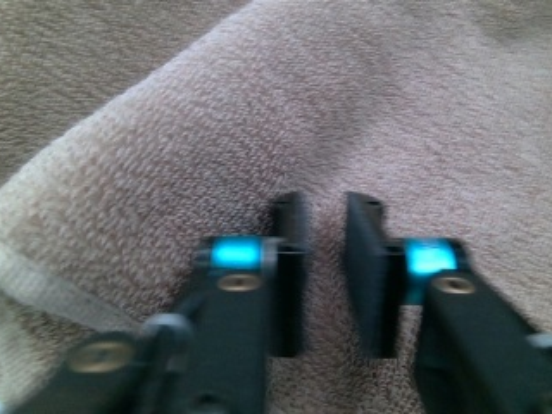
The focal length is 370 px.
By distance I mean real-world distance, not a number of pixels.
The distance from pixel (273, 185) to pixel (340, 206) is 0.9 in.
The camera is separated from the towel at (457, 111) by 5.9 in.
Comparing pixel (470, 78) and pixel (140, 361), the smaller distance from the camera belongs to pixel (140, 361).
Straight-line distance, the towel at (457, 111) to pixel (470, 78): 0.8 in.
Taking depth into account, pixel (235, 92) and pixel (225, 38) are 0.9 in apart.
For pixel (544, 56) versus pixel (273, 185), closer to the camera is pixel (273, 185).
The camera is separated from pixel (225, 38) by 4.7 in.
The photo places pixel (235, 92) at a depth of 4.4 in.
